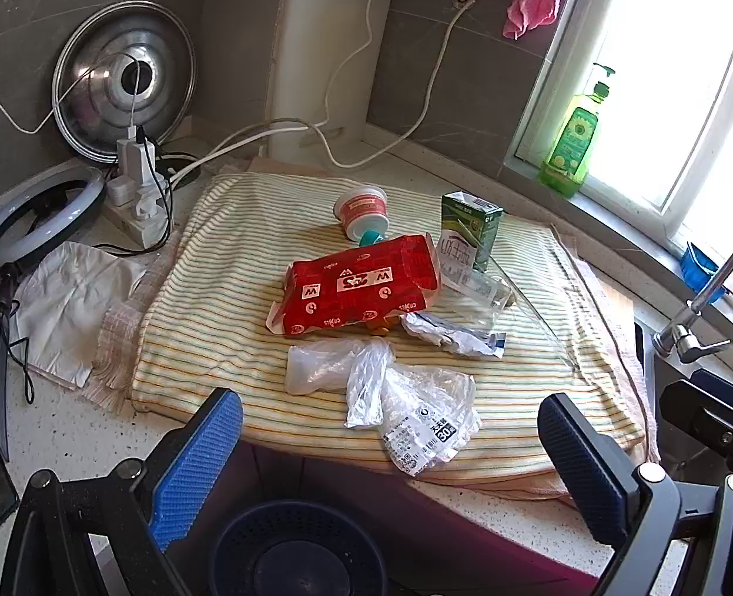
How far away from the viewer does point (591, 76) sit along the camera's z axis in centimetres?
54.5

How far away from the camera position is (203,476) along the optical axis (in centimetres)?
8.1

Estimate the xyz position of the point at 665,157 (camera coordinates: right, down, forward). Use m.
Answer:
(0.662, -0.315, 0.555)

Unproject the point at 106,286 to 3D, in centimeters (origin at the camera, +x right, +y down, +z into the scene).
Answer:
(-29.9, -1.2, 33.7)

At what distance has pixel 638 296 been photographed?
0.614 m

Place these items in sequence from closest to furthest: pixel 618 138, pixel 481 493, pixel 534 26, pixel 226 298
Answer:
pixel 481 493 < pixel 226 298 < pixel 534 26 < pixel 618 138

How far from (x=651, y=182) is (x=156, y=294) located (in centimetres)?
94.0

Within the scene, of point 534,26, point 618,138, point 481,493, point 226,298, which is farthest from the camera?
point 618,138

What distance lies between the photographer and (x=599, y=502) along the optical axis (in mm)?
64

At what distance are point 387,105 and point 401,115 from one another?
4.2cm

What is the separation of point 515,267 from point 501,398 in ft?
0.755

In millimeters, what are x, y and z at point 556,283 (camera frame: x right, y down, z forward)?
(278, -21, 479)

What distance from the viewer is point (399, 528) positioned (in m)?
0.419

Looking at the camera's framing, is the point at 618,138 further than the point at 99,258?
Yes

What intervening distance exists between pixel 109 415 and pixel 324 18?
2.052 ft

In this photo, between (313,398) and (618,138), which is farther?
(618,138)

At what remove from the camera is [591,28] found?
486 millimetres

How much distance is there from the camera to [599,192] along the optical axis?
0.649 metres

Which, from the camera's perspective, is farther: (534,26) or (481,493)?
(534,26)

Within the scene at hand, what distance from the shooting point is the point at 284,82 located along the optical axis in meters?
0.500

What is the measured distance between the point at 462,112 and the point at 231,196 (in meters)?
0.473

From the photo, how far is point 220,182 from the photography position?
1.626 ft

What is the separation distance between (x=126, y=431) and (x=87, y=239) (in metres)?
0.284
